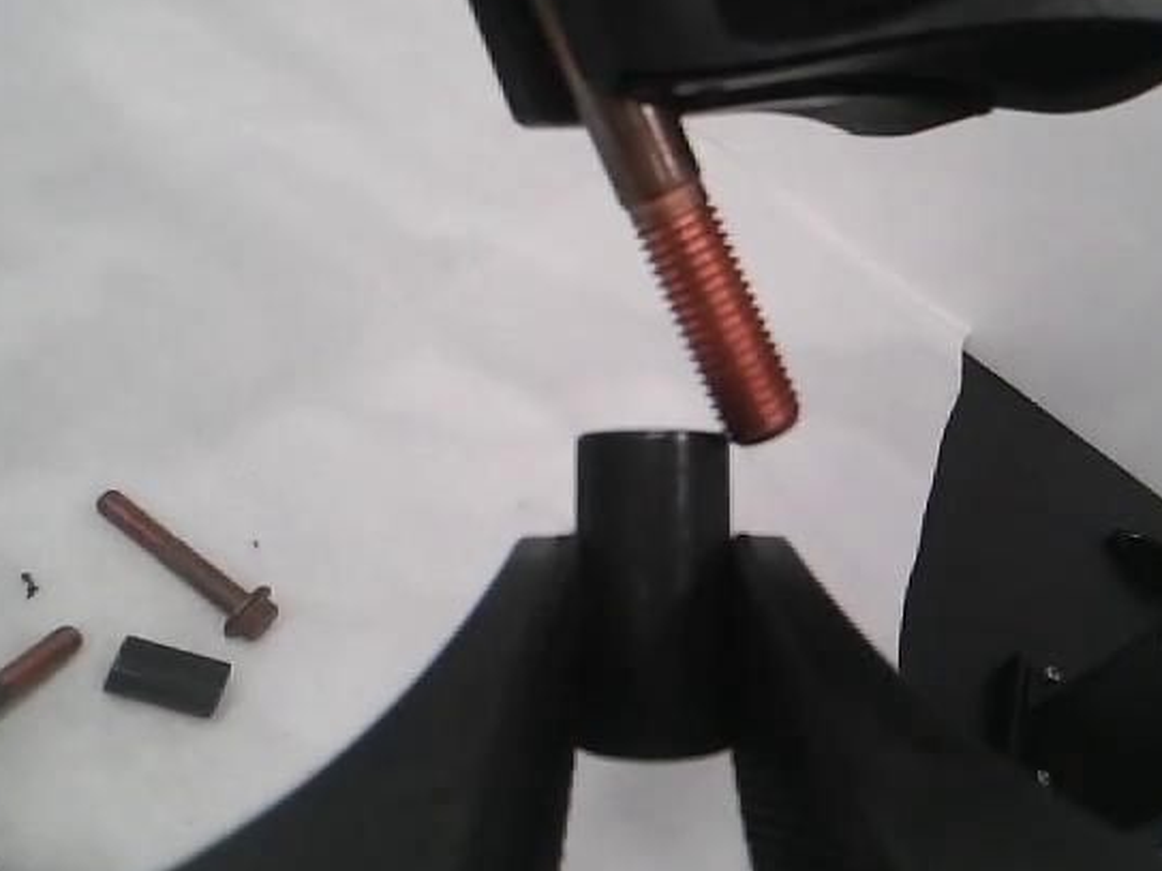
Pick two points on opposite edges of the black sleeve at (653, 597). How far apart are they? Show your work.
Real size ≈ 3.2 cm
Edges: (653, 433), (653, 760)
Size in pixels = 760 - 433 = 327 px
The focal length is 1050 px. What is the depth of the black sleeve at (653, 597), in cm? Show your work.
Depth = focal length × real size / size in pixels = 1050 × 3.2 / 327 = 10.3 cm
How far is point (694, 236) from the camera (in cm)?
9.7
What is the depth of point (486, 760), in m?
0.073
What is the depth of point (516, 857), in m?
0.071
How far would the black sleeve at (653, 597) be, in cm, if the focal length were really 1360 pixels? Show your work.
Depth = focal length × real size / size in pixels = 1360 × 3.2 / 327 = 13.3 cm
